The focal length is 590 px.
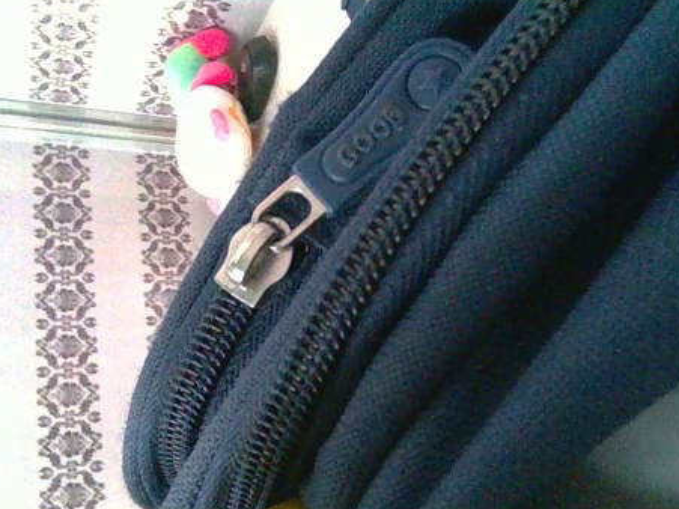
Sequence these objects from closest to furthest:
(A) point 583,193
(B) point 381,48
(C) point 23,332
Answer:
(A) point 583,193, (B) point 381,48, (C) point 23,332

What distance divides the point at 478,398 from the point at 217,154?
59.9 cm

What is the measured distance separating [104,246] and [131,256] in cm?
3.7

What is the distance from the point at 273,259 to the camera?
0.275ft

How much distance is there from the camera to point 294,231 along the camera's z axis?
83 mm

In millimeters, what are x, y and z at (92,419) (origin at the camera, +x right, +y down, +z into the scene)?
(-302, 201, 702)

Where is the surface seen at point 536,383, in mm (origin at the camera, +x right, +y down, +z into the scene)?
(21, 14, 62)

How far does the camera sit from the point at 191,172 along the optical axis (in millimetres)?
665

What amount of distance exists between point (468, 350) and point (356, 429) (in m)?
0.016

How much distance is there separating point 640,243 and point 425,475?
1.33 inches

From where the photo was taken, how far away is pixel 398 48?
0.282ft

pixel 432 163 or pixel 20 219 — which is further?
pixel 20 219

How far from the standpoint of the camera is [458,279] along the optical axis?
0.067 metres

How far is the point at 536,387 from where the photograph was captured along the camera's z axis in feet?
0.203

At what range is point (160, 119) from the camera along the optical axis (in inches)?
33.58

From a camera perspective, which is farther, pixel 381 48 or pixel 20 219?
pixel 20 219

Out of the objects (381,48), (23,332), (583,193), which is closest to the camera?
(583,193)

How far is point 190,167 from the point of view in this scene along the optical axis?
664mm

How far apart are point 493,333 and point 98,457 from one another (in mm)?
732

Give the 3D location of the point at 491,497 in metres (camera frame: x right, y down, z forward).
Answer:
(0.016, 0.026, 0.061)

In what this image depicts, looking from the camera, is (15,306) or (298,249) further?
(15,306)

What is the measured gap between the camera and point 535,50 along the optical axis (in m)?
0.069

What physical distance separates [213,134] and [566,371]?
0.606 m
